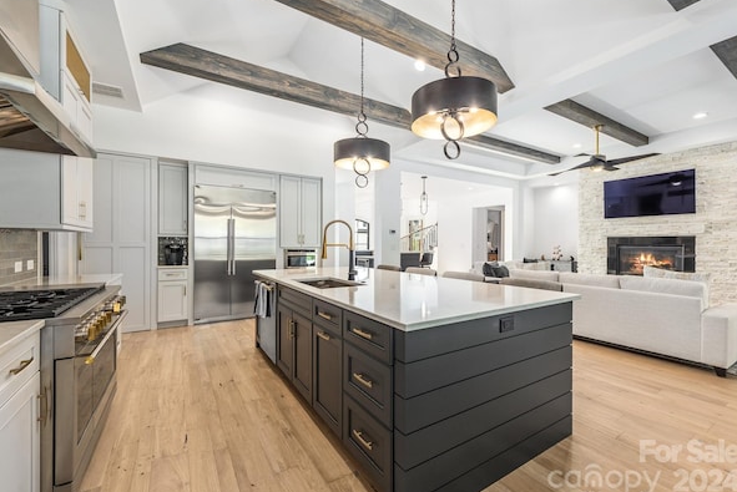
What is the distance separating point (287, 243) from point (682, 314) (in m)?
4.95

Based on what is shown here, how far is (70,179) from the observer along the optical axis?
8.05 ft

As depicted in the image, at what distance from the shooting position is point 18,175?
2194 mm

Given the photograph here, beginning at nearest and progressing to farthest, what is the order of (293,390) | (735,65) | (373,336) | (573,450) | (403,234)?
(373,336), (573,450), (293,390), (735,65), (403,234)

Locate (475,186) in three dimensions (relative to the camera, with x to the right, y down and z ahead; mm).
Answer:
(3047, -1699, 9556)

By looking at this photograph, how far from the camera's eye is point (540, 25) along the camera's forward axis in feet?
10.4

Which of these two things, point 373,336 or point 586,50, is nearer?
point 373,336

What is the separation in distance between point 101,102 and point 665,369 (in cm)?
685

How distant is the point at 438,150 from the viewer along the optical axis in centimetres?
628

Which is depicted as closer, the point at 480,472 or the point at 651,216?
the point at 480,472

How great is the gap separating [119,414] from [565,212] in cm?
977

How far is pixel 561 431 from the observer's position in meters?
2.05

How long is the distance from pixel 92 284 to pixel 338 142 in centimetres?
209

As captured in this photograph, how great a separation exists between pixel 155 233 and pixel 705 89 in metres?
7.37

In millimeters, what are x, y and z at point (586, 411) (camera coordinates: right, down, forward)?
(1558, 1184, 2393)

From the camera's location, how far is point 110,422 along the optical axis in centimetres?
225

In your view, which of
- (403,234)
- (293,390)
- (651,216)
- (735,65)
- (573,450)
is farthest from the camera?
(403,234)

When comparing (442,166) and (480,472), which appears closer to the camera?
(480,472)

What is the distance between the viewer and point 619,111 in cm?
503

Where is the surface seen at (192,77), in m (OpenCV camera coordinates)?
(-2.24, -2.15, 4.31)

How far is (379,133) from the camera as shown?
20.3 feet

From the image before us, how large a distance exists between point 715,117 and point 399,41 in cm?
541

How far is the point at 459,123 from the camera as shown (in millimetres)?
1880
